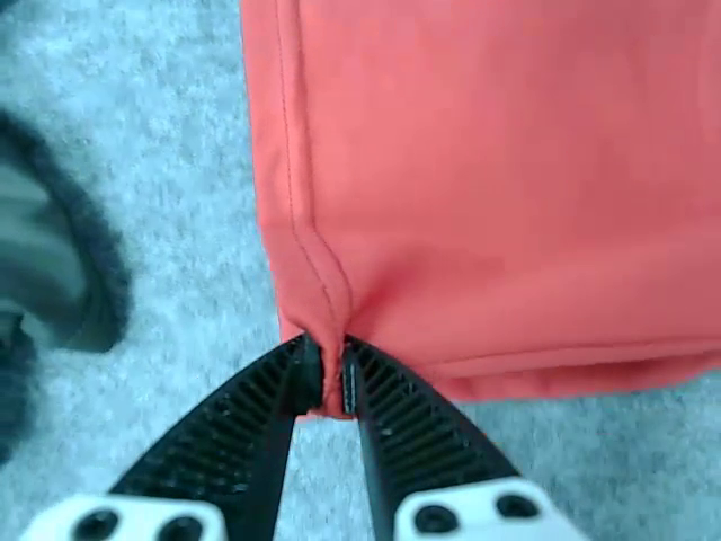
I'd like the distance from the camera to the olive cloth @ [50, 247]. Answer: about 6.2 inches
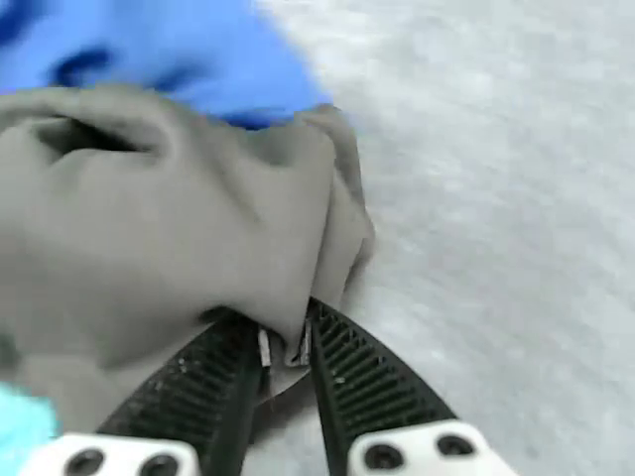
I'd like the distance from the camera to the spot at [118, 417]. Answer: about 3.6 inches
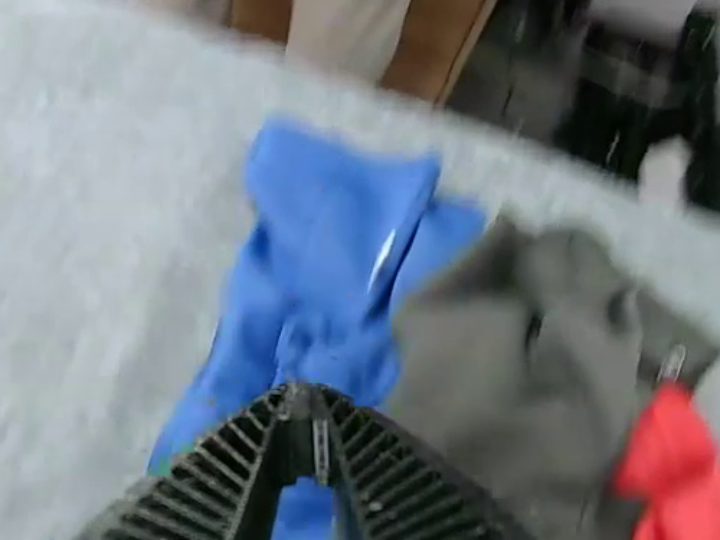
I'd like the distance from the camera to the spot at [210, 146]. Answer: about 13.5 inches
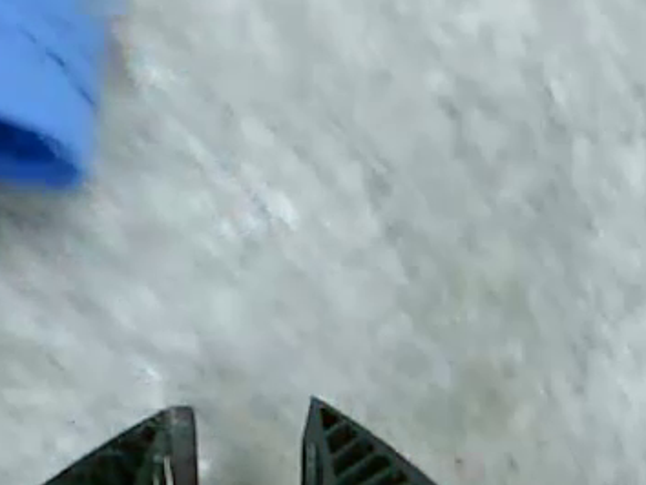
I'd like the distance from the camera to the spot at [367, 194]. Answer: about 6.2 inches
